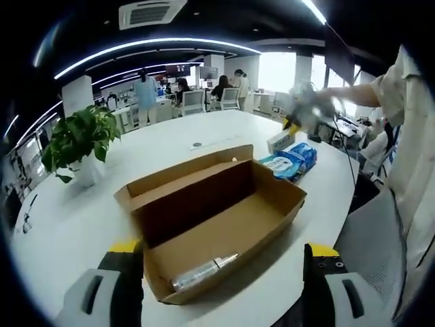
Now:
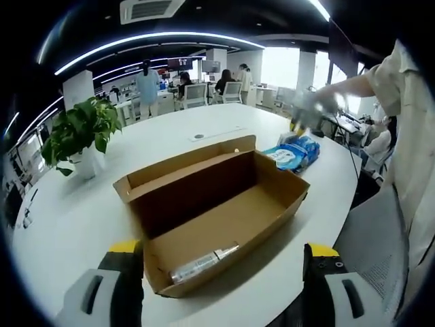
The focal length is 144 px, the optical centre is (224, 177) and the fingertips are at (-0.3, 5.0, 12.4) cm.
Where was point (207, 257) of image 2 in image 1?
[207, 265]
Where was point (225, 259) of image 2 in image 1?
[224, 267]
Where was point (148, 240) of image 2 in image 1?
[149, 249]
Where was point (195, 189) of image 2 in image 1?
[194, 198]
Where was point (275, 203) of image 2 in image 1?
[273, 210]
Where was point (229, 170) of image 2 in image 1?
[227, 180]
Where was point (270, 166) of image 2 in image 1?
[268, 175]
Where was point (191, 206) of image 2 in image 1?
[191, 215]
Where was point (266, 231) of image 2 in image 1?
[265, 239]
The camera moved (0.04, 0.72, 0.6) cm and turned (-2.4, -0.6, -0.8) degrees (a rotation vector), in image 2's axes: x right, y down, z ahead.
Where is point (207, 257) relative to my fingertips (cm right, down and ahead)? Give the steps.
Match in image 1: (207, 265)
Lens distortion: too large to triangulate
Depth by eye ≈ 19.4 cm
Right of the camera ≈ -2.5 cm
Down from the camera ≈ 12.1 cm
From the fingertips = (right, down, depth) - fingertips = (-2.5, 12.1, 19.4) - (-0.3, 5.0, 12.4) = (-2.2, 7.1, 7.0) cm
Would closing now pinch that exact spot? no
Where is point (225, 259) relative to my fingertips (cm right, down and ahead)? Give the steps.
Match in image 1: (224, 267)
Lens distortion: too large to triangulate
Depth by eye ≈ 14.5 cm
Right of the camera ≈ 0.1 cm
Down from the camera ≈ 9.2 cm
From the fingertips = (right, down, depth) - fingertips = (0.1, 9.2, 14.5) - (-0.3, 5.0, 12.4) = (0.4, 4.2, 2.1) cm
Would closing now pinch that exact spot? no
